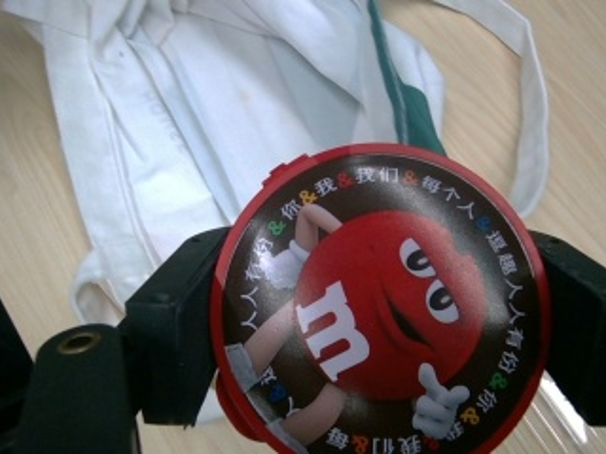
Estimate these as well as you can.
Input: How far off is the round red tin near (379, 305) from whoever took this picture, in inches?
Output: 2.9
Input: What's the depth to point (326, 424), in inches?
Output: 2.9
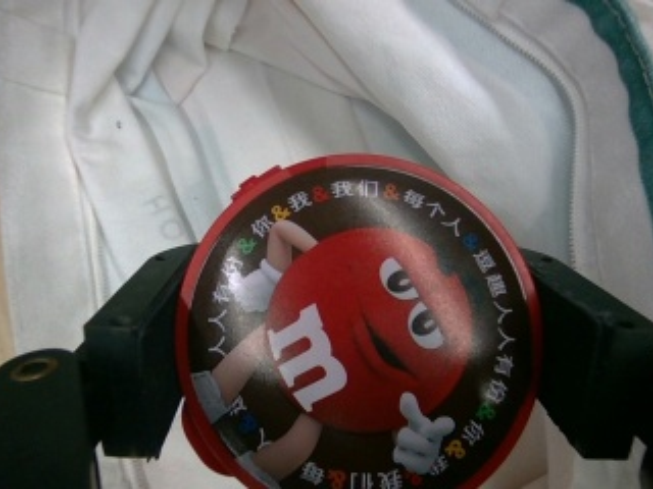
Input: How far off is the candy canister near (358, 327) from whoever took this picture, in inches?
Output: 2.9
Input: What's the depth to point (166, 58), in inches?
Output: 8.0
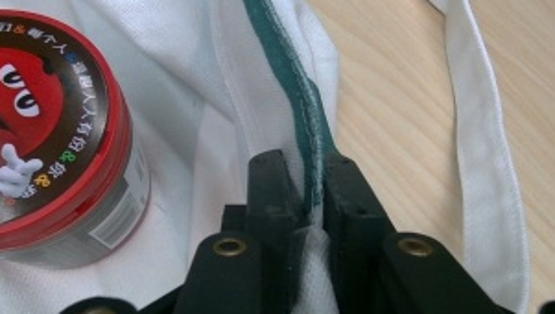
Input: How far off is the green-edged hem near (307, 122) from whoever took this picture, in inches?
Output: 4.0
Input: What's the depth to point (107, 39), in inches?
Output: 7.6
